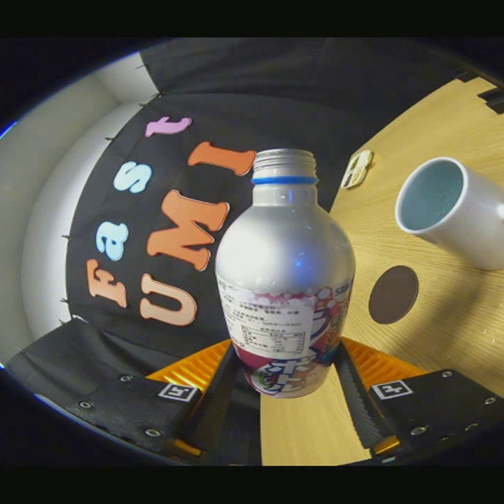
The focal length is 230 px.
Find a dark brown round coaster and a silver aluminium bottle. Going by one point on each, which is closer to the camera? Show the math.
Dark brown round coaster: at (393, 294), depth: about 21.5 cm
Silver aluminium bottle: at (284, 266), depth: about 8.2 cm
Comparison: 8.2 < 21.5
Answer: silver aluminium bottle
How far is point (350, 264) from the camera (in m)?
0.093
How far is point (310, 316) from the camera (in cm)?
8.9
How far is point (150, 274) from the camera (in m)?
0.727
